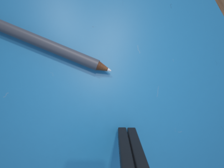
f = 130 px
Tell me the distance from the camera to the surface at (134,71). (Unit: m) 0.127
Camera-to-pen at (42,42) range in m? 0.111
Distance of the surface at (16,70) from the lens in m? 0.112
